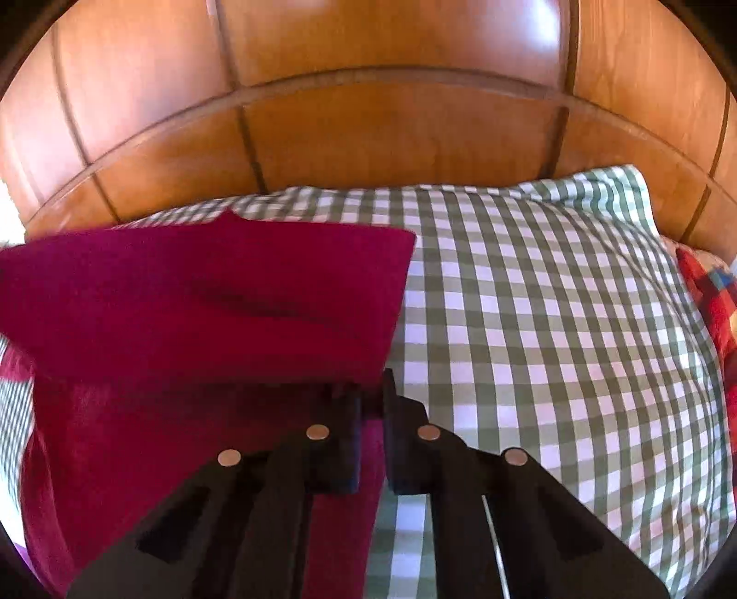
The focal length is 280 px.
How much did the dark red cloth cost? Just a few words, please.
Can't tell from the photo.
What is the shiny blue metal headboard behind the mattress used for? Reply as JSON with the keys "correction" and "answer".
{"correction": "The headboard is brown and looks like wood, not blue metal.", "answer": "It forms the upright end of the bed, which people can lean against."}
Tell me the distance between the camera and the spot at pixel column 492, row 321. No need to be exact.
184 mm.
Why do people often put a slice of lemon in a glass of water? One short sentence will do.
It gives the water a fresh, slightly sour taste.
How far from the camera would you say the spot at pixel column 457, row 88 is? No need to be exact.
248 mm.
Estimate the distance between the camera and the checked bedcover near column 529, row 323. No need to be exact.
181 mm.
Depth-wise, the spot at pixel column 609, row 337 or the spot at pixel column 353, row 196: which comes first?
The spot at pixel column 609, row 337.
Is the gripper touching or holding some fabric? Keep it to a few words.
Yes, it is.
